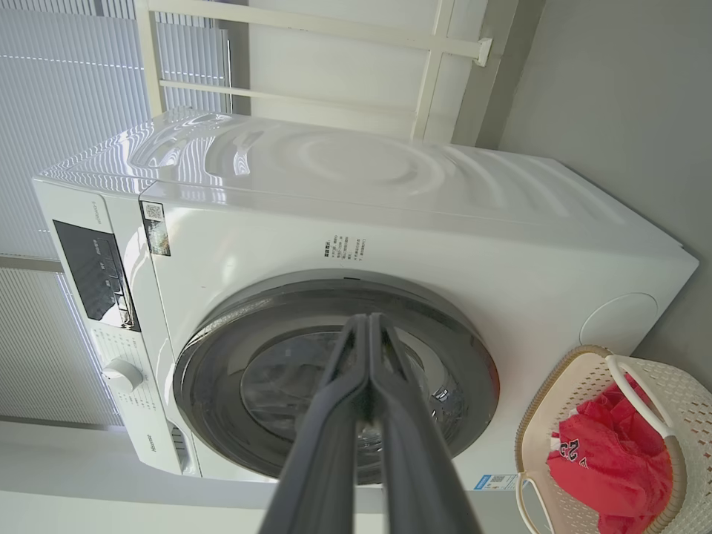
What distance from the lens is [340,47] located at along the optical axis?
1.134 metres

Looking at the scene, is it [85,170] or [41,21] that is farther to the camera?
[41,21]

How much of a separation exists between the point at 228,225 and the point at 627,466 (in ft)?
1.901

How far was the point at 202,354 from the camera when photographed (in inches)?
17.72

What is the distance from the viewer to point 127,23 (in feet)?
3.700

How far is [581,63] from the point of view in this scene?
867mm

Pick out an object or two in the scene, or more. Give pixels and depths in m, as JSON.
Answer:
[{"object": "door", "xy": [469, 356], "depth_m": 0.446}]

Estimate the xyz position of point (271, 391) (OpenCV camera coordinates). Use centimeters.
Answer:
(-13.0, 19.1, 54.2)

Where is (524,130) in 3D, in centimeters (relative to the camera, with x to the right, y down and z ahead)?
(49.7, -40.1, 109.8)

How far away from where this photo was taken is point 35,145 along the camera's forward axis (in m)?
1.238

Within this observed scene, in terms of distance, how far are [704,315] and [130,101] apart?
4.960 feet

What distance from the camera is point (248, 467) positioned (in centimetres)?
59.6

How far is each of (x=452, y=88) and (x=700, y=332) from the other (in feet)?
3.283

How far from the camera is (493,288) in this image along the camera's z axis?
1.477ft

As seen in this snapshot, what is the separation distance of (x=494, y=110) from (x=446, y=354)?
1026 millimetres

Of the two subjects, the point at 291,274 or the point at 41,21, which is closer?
the point at 291,274

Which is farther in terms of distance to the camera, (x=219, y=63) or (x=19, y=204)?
(x=19, y=204)

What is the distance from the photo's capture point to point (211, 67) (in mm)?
1114
